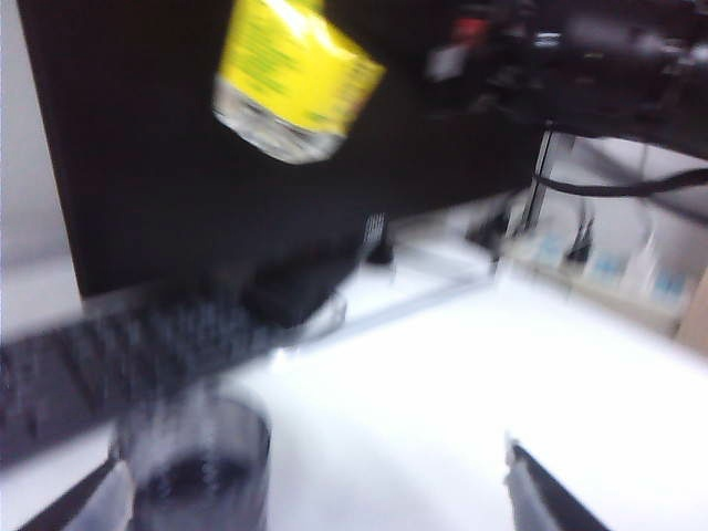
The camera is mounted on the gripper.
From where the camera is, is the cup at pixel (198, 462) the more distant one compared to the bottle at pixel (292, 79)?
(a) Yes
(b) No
(a) Yes
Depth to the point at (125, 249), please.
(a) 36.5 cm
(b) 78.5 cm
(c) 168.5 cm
(a) 36.5 cm
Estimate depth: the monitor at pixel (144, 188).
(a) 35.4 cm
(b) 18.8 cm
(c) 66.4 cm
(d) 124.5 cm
(a) 35.4 cm
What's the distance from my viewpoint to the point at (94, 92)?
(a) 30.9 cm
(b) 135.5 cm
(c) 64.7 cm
(a) 30.9 cm
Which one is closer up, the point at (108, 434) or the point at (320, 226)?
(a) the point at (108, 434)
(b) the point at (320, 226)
(a) the point at (108, 434)
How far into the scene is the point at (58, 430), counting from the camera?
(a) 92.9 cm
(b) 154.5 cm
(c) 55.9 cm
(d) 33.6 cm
(d) 33.6 cm
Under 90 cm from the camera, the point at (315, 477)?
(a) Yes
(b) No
(a) Yes
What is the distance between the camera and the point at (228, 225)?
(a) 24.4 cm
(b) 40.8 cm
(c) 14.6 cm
(b) 40.8 cm
